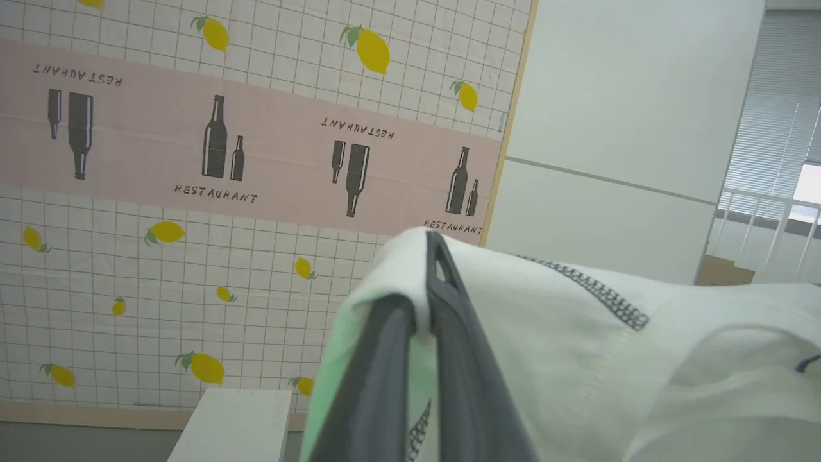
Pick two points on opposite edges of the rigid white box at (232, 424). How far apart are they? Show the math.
Actual span ≈ 22.4 cm
Endpoints: (186, 424), (288, 424)
Apparent span = 288 - 186 = 102 px
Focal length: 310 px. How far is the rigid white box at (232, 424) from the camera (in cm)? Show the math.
Depth = focal length × actual span / apparent span = 310 × 22.4 / 102 = 68.1 cm
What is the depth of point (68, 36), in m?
0.581
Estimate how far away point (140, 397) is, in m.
0.773
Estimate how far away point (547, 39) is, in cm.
99.2
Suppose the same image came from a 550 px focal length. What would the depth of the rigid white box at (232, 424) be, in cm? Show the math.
Depth = focal length × actual span / apparent span = 550 × 22.4 / 102 = 120.8 cm
